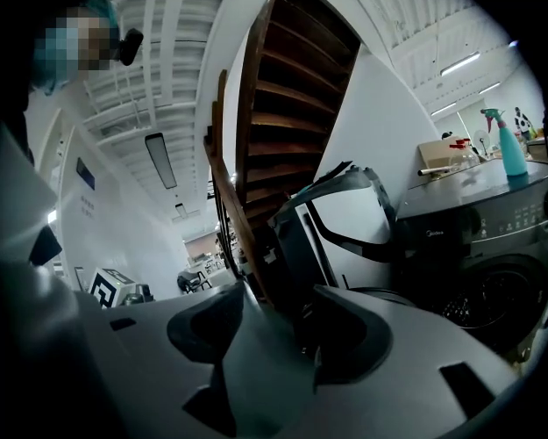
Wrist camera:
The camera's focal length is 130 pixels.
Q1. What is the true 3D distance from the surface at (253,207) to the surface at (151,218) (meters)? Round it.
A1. ~2.12 meters.

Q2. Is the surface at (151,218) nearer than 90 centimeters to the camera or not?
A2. No.

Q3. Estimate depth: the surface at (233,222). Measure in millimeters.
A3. ~1473 millimeters.

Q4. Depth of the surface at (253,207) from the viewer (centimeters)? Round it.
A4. ~168 centimeters.

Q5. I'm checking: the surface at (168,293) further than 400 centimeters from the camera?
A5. No.

